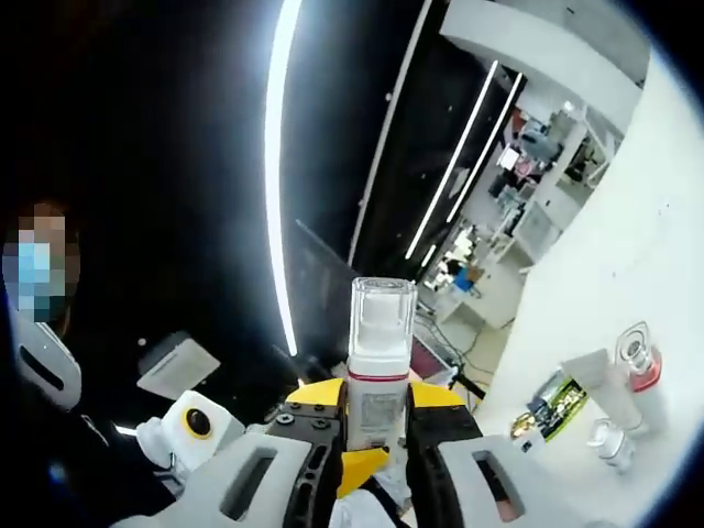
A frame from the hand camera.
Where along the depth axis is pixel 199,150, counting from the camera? Around 1.31 metres
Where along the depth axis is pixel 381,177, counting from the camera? Around 3.36 metres
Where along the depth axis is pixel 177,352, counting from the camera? Around 1.78 metres
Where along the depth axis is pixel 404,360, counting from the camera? Around 0.09 metres
